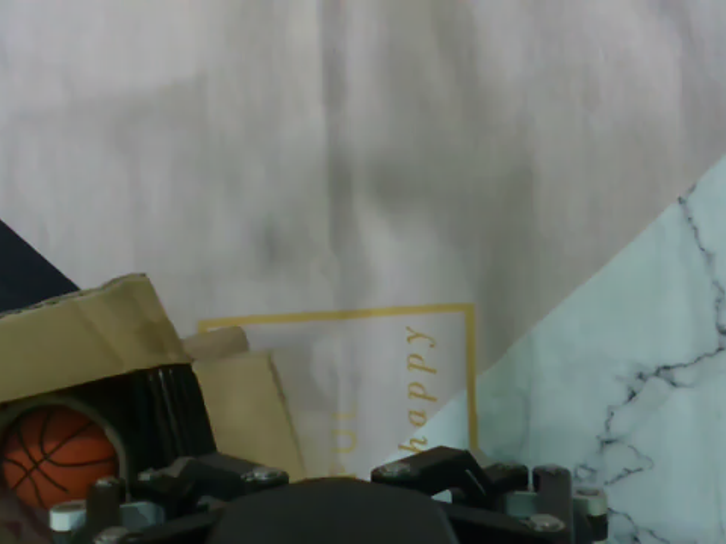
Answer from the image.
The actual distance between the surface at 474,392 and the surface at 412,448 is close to 0.052 m.
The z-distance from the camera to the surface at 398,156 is 0.423 m.
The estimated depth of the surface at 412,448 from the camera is 0.424 m.
